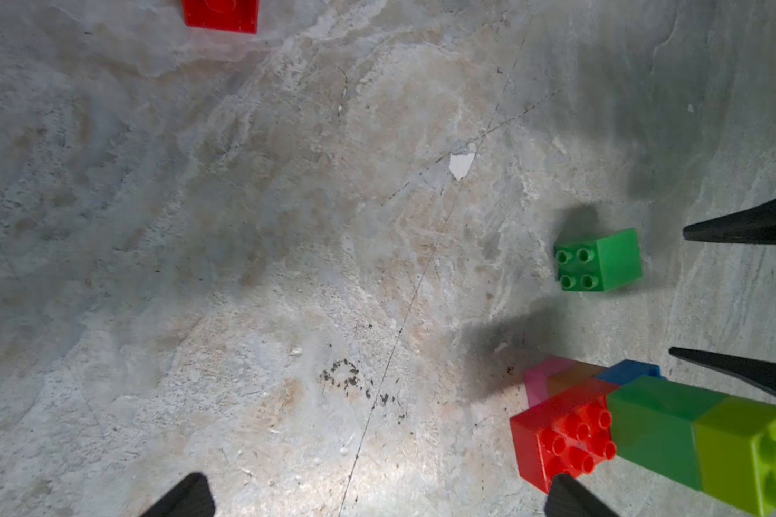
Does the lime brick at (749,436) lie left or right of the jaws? It's right for the lime brick at (749,436).
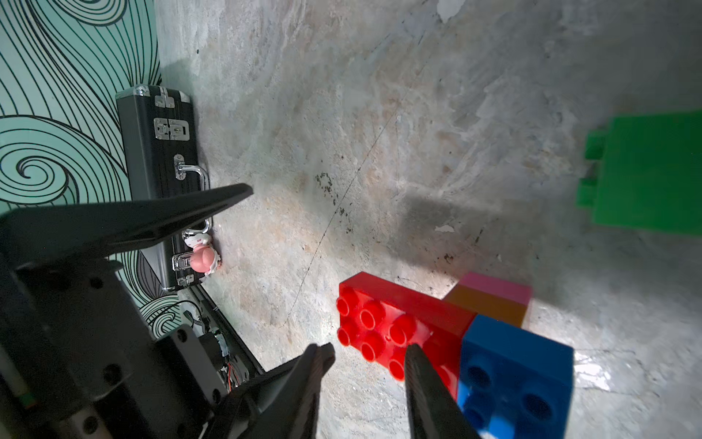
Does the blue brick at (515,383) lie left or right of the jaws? It's right for the blue brick at (515,383).
